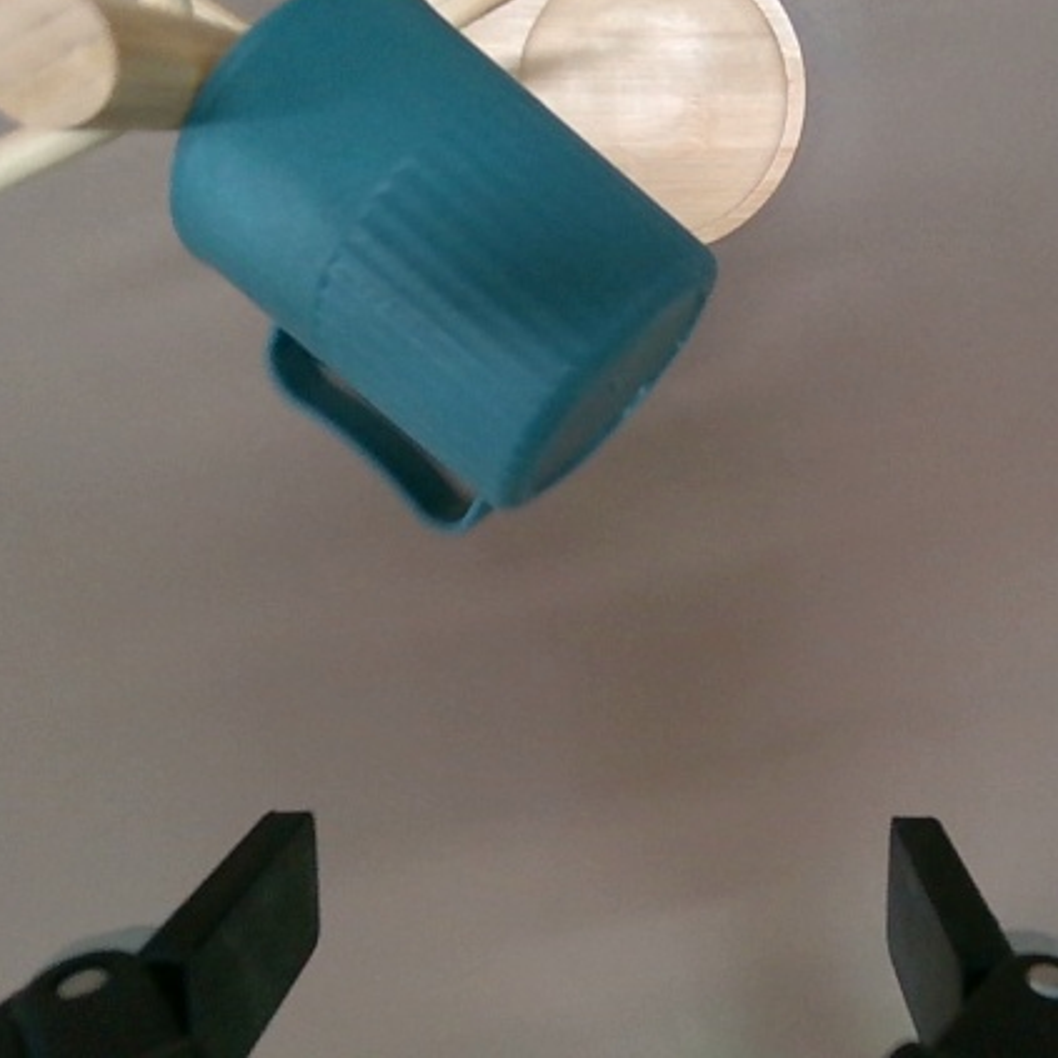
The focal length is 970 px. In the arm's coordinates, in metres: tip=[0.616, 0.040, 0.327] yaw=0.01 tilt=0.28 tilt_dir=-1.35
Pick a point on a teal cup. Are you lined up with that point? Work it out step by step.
Teal cup: at (478, 296)
Going straight down, the gripper lands at: (604, 355)
Error right in the picture: about -0.021 m
Error up in the picture: about 0.081 m
Picture right, in the arm's axes = (cos(yaw), sin(yaw)) = (cos(0.01), sin(0.01)) = (1.000, 0.010)
Picture up, in the arm's axes = (-sin(yaw), cos(yaw)) = (-0.010, 1.000)
Move = error right * picture right + error up * picture up = -0.021 * (1.000, 0.010) + 0.081 * (-0.010, 1.000) = (-0.022, 0.081) m
Goal = tip + move = (0.616, 0.040) + (-0.022, 0.081) = (0.594, 0.121) m
Length of the move = sqrt((-0.022)^2 + 0.081^2) = 0.084 m
Lined up (within 0.02 m)? 0.084 >= 0.02, so no
